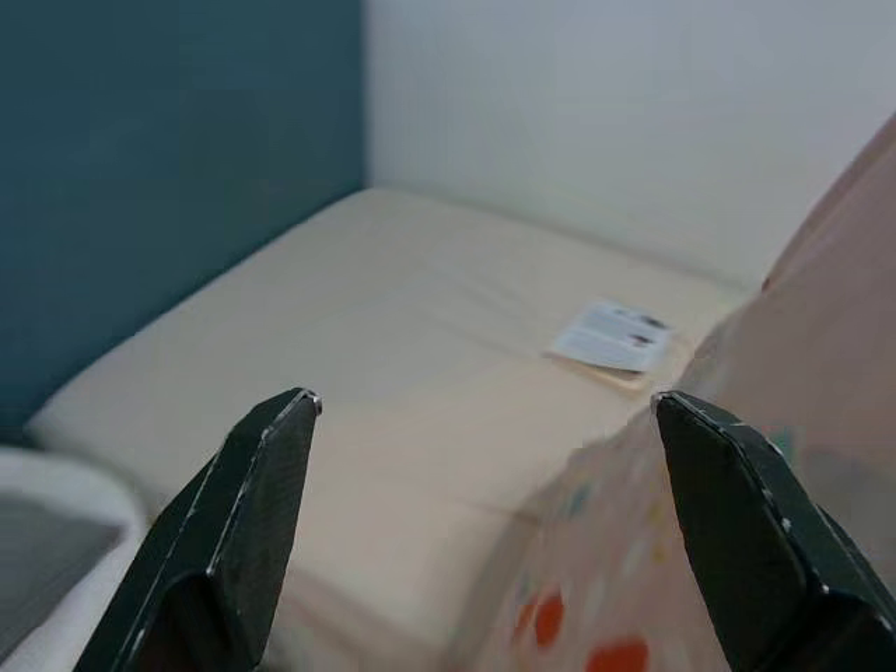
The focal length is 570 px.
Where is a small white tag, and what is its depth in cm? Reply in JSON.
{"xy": [613, 336], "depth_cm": 87.8}
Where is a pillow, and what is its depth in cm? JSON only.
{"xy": [51, 546], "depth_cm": 47.8}
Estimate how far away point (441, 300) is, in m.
0.919
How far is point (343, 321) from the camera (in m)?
0.861
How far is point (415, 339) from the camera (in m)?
0.843
